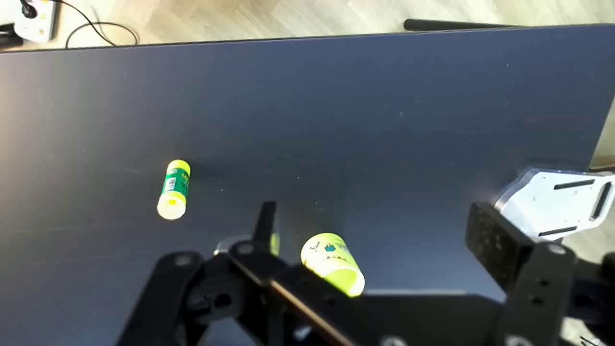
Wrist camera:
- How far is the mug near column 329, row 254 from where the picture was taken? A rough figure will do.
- about 57 centimeters
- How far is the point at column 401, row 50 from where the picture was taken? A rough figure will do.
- about 52 centimeters
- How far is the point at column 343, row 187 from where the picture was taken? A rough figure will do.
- about 60 centimeters
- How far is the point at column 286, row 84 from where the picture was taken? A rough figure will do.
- about 50 centimeters
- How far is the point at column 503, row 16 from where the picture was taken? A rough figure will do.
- about 166 centimeters
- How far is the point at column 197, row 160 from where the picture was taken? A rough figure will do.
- about 52 centimeters
